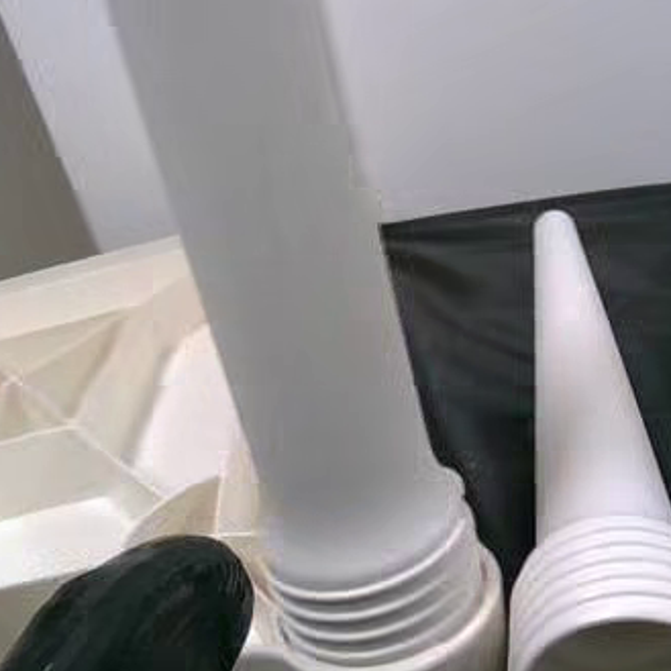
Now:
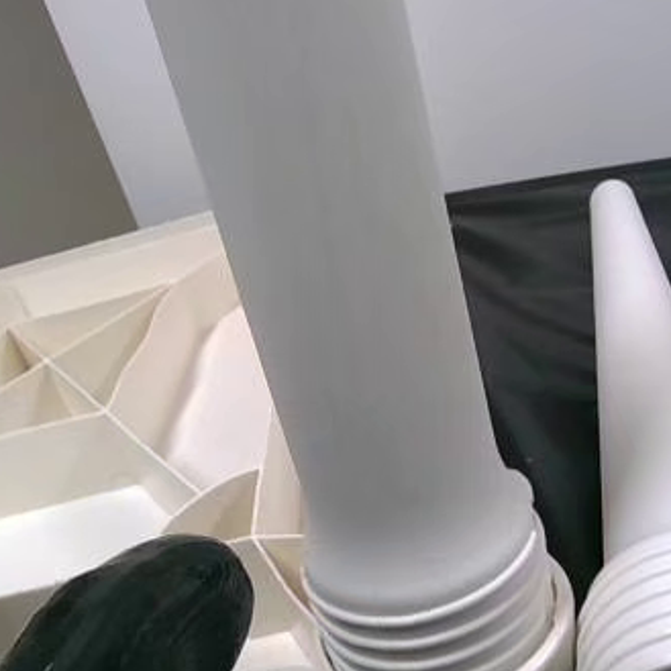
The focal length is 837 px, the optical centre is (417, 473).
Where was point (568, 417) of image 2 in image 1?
[507, 428]
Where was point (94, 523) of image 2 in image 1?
[63, 530]
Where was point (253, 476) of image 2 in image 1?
[215, 481]
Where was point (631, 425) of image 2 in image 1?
[559, 431]
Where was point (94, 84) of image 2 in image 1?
[56, 113]
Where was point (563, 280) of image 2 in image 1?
[507, 303]
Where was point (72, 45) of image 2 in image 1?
[34, 75]
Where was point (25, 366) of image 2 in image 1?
out of view
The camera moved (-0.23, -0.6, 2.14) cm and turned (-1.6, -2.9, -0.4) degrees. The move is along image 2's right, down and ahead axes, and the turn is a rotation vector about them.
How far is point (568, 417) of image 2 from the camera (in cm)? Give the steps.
In image 1: (507, 428)
Lens distortion: small
Corrected for the turn = (507, 428) rotated by (1.6, 2.9, 0.4) degrees = (551, 405)
Parallax in x = 551 - 568 = -17 px
Pixels from centre = 551 - 417 = 134 px
Depth = (focal length * move right - pixels from centre * move ahead) / parallax = (837 * (-0.23) - 134 * 2.14) / (-17) = (-192.51 - 286.76) / (-17) = -479.27 / (-17) = 28.2 cm
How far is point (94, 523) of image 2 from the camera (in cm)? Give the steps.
In image 1: (63, 530)
Lens distortion: small
Corrected for the turn = (63, 530) rotated by (1.6, 2.9, 0.4) degrees = (112, 503)
Parallax in y = 503 - 523 = -20 px
Pixels from centre = 503 - 473 = 30 px
Depth = (focal length * move down - pixels from centre * move ahead) / parallax = (837 * (-0.6) - 30 * 2.14) / (-20) = (-502.2 - 64.2) / (-20) = -566.4 / (-20) = 28.3 cm
